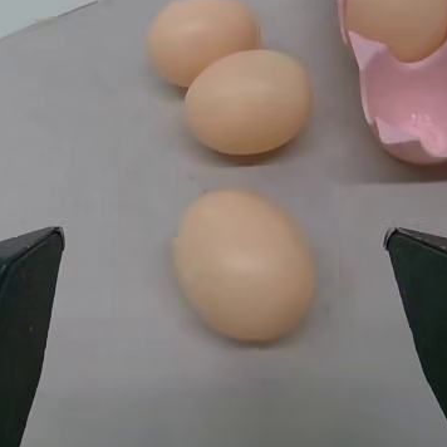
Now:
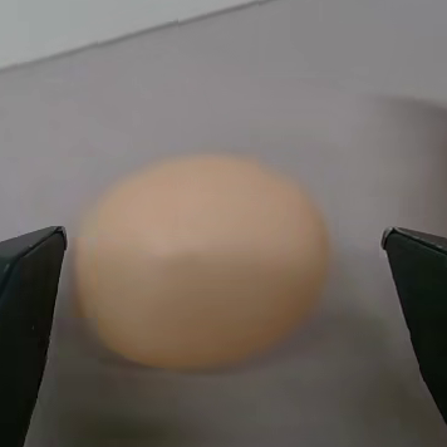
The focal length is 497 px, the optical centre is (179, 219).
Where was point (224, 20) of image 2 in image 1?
out of view
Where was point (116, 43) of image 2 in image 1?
out of view
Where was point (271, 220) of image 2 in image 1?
[223, 7]
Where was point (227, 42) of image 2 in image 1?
out of view
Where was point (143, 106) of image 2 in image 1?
[170, 3]
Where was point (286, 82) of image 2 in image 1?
out of view
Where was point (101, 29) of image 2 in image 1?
out of view
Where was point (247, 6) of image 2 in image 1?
out of view
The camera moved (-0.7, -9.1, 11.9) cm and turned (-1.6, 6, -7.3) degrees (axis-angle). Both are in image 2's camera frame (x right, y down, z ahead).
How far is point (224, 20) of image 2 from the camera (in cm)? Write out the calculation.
In image 1: out of view, so can't triangulate
Estimated depth: about 15.4 cm
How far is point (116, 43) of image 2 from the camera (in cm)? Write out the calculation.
In image 1: out of view, so can't triangulate
Estimated depth: about 14.4 cm
